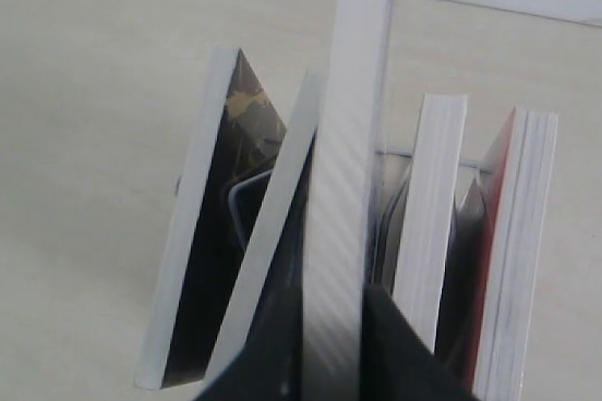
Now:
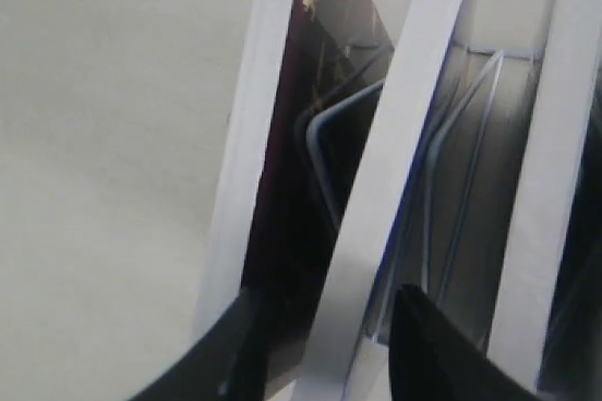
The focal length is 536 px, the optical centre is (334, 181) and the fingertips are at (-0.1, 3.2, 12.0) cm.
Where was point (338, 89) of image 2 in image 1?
[252, 170]
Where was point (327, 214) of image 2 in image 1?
[241, 252]
